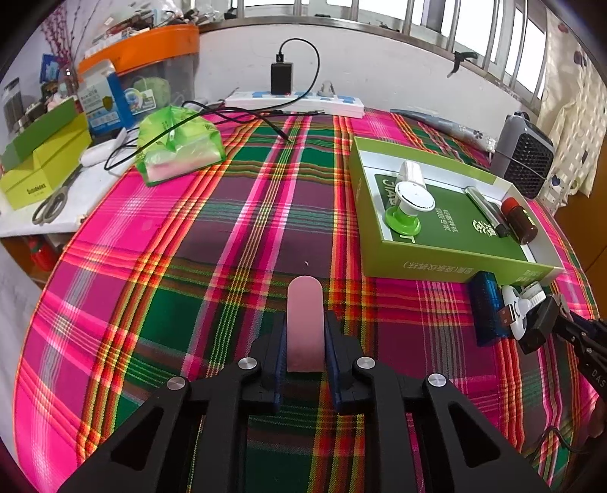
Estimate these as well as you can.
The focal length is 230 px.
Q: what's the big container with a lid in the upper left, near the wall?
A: it's a clear plastic tub with a lid.
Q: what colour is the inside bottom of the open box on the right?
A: dark green
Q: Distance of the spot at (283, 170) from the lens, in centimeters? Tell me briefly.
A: It's 22.3 centimetres away.
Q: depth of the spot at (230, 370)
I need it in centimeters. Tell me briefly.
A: Estimated at 7.3 centimetres.
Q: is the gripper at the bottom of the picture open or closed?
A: it's closed around a small pink object.
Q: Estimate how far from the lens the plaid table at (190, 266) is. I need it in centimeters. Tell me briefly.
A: Around 14.8 centimetres.
